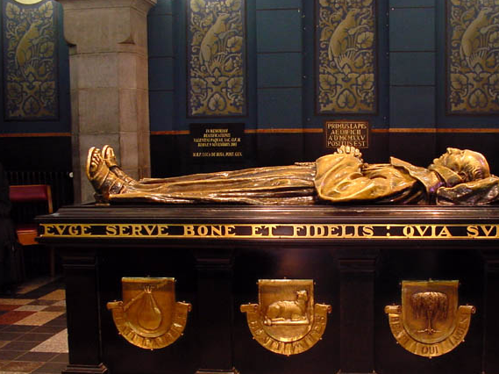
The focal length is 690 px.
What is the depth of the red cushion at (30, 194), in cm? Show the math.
Opposite edges: (9, 194), (51, 192)
Real span ≈ 39.0 cm
Span in the image = √((51 − 9)² + (194 − 192)²) = 42 px
Distance = focal length × real span ÷ span in the image = 690 × 39.0 ÷ 42 = 640.7 cm
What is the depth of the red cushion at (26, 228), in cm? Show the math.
Opposite edges: (16, 226), (36, 228)
Real span ≈ 18.4 cm
Span in the image = √((36 − 16)² + (228 − 226)²) = 20 px
Distance = focal length × real span ÷ span in the image = 690 × 18.4 ÷ 20 = 634.8 cm
